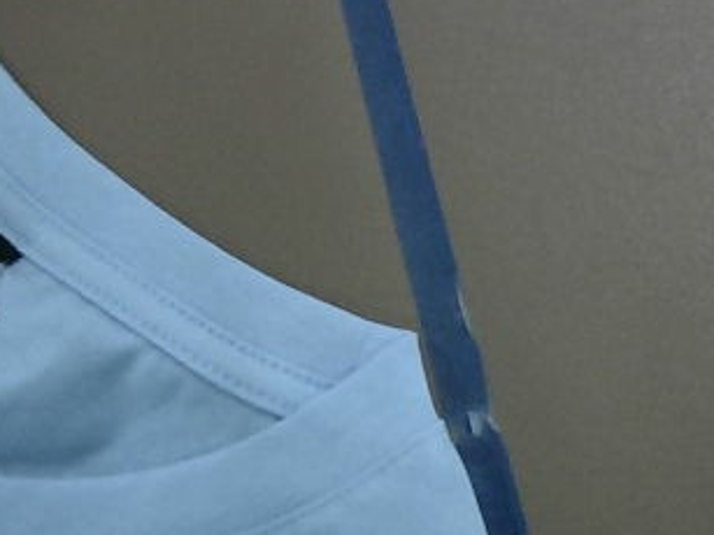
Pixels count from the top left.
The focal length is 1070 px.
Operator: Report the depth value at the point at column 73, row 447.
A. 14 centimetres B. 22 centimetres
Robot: B. 22 centimetres
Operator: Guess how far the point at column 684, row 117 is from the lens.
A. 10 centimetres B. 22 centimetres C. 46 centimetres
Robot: B. 22 centimetres
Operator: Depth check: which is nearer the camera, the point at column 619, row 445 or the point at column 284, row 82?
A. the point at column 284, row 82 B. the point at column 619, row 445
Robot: B. the point at column 619, row 445
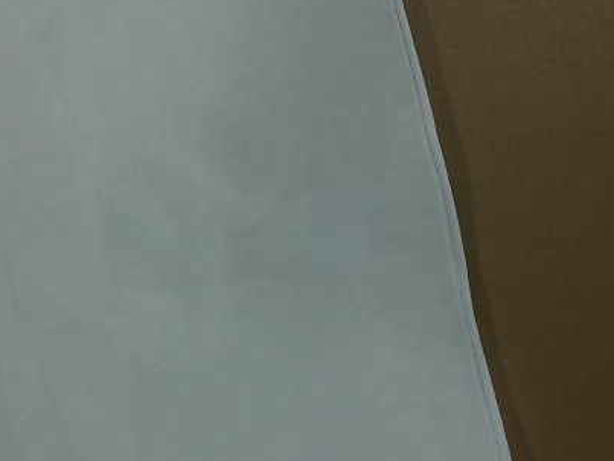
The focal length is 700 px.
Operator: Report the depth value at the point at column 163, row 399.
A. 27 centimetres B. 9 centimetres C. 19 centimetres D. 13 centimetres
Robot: A. 27 centimetres
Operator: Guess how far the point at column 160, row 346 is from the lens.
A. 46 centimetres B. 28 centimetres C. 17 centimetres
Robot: B. 28 centimetres
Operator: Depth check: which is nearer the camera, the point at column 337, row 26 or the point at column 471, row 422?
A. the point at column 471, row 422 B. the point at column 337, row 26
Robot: A. the point at column 471, row 422
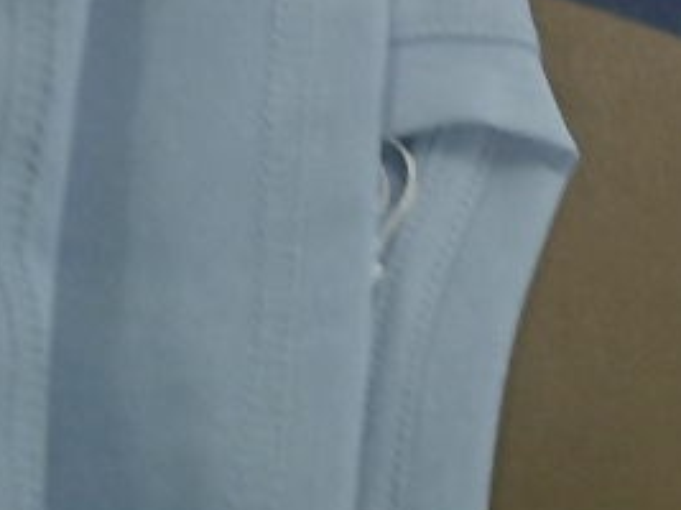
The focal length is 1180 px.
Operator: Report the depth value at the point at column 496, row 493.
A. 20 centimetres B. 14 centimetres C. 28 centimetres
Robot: A. 20 centimetres
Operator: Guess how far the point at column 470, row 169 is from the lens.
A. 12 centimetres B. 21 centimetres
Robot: B. 21 centimetres
